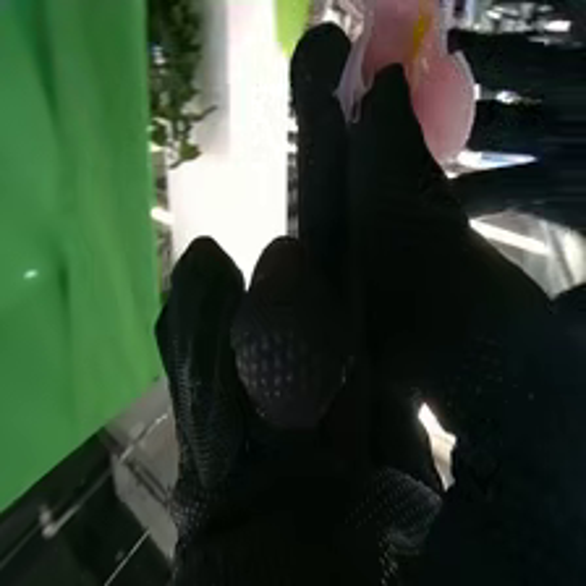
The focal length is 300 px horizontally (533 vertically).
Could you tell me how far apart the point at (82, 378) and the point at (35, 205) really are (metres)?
0.434 m or so.
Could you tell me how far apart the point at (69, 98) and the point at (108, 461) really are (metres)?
1.974 m or so.
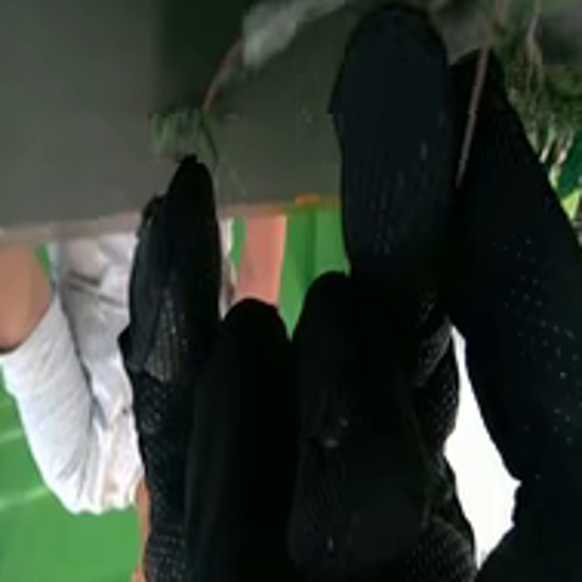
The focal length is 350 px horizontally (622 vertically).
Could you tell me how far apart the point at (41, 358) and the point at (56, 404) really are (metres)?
0.062 m or so.
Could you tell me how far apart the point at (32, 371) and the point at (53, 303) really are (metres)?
0.071 m or so.
